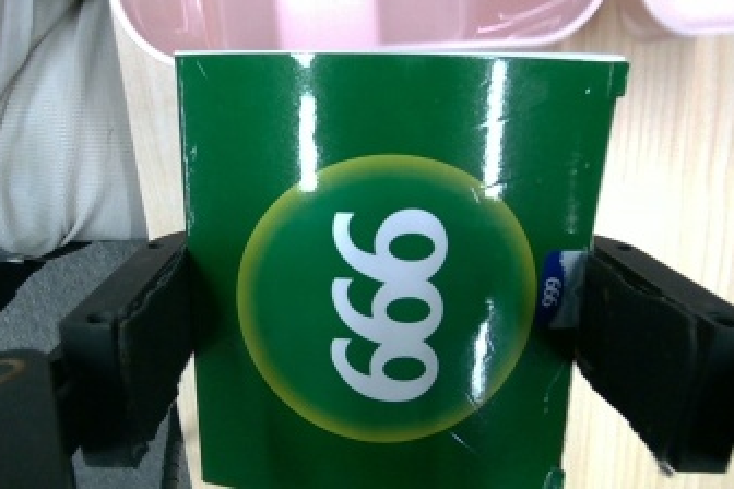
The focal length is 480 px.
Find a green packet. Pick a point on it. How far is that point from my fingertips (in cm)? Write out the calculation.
Where the fingertips would meet: at (375, 263), depth ≈ 11.2 cm
Green packet: at (394, 171), depth ≈ 7.9 cm
Ahead = object depth - fingertip depth = 7.9 - 11.2 = -3.3 cm
Right of the fingertips ≈ 0.1 cm
Down from the fingertips ≈ -1.8 cm
Straight-line distance = √(ahead² + right² + down²) = √((-3.3)² + 0.1² + (-1.8)²) = 3.8 cm
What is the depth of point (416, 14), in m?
0.270
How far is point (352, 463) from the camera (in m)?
0.091
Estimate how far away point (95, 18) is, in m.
0.359
